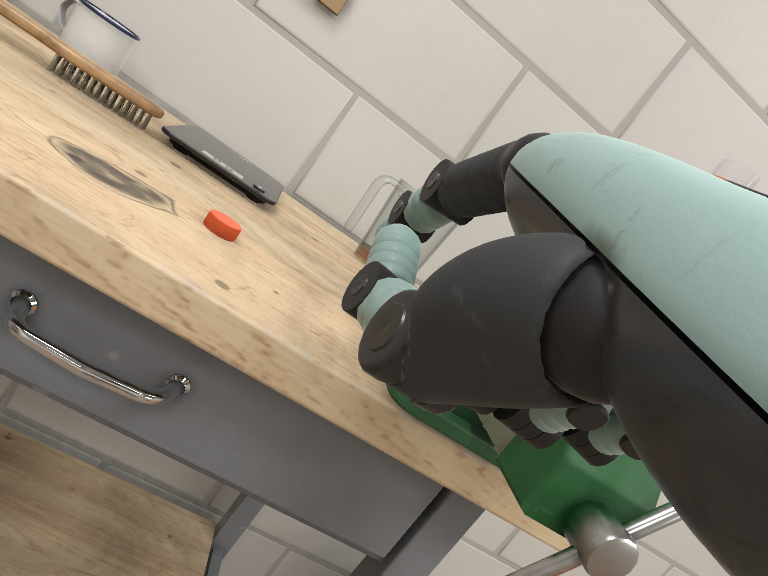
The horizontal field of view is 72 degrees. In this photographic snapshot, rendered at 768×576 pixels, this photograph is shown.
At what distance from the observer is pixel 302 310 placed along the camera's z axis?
0.454 meters

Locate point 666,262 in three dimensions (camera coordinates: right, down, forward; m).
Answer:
(0.034, -0.003, 0.064)

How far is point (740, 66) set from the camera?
1.019m

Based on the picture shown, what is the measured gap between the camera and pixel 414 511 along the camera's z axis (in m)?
0.498

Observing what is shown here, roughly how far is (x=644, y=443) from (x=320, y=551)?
132.9cm

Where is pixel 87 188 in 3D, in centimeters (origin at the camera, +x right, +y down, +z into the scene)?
(-21.3, -7.1, 37.9)

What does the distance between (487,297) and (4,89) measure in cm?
52.9

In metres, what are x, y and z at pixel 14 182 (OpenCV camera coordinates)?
(-0.224, -0.064, 0.320)

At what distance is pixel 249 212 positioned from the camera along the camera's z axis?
64.6cm

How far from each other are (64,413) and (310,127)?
0.748m

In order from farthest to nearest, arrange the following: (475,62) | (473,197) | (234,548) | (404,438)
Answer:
(234,548)
(475,62)
(404,438)
(473,197)

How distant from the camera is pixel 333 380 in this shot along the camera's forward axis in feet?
1.265

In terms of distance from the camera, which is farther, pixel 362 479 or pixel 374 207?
pixel 374 207

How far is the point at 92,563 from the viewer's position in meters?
0.868

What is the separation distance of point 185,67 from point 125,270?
686 mm

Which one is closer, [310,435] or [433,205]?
[433,205]

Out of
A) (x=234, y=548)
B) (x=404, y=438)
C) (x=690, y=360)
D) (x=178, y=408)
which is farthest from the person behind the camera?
(x=234, y=548)

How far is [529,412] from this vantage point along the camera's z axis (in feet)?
0.428

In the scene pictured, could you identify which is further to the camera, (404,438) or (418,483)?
(418,483)

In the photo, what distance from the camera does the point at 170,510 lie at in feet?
3.487

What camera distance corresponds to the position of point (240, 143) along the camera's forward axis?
947 mm

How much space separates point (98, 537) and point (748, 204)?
1.098 metres

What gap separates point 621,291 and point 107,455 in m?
1.241
